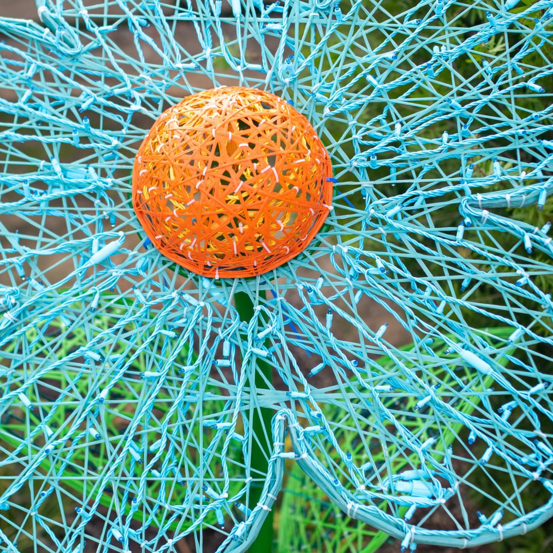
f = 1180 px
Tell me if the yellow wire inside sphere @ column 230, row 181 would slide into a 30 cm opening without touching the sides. yes
